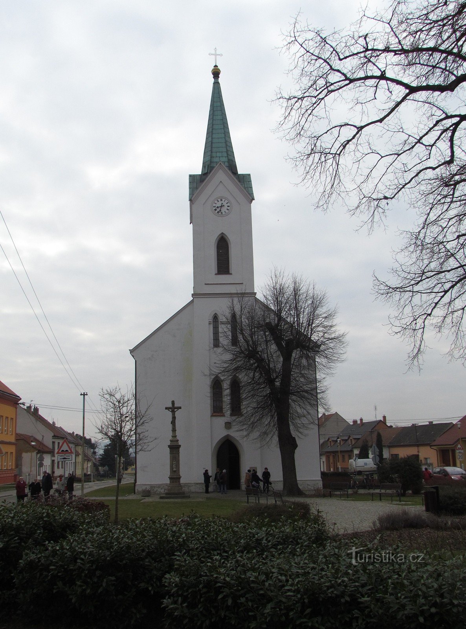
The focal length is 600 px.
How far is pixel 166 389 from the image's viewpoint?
34000 millimetres

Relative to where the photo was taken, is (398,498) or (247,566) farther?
(398,498)

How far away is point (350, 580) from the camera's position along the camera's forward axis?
6055 millimetres

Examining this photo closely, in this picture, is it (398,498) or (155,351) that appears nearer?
(398,498)

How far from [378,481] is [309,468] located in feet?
14.6

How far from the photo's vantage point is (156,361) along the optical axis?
113ft

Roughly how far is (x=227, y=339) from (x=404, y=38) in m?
25.8

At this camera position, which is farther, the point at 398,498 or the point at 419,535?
the point at 398,498

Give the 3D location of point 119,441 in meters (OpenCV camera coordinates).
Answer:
(-3.19, 3.58, 16.92)

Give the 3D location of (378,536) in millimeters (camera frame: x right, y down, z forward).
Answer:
(2075, 3175, 8594)

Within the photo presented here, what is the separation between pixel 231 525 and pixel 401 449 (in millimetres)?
67028

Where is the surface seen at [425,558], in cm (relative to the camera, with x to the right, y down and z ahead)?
(211, 267, 659)

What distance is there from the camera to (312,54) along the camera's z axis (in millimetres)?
8820

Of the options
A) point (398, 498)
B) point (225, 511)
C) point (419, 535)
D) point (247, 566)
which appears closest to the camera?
point (247, 566)

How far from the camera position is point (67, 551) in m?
8.09

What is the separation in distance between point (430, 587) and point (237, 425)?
27.5 metres

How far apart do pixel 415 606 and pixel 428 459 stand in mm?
64950

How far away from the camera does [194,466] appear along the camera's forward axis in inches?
1293

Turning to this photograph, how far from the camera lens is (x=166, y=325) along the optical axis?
3500cm

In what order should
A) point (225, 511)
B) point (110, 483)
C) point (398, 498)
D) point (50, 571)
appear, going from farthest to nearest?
point (110, 483) > point (398, 498) > point (225, 511) > point (50, 571)

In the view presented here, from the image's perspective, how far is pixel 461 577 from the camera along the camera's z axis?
5551 millimetres

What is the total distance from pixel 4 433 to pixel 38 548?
4206 centimetres

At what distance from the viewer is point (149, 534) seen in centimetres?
856
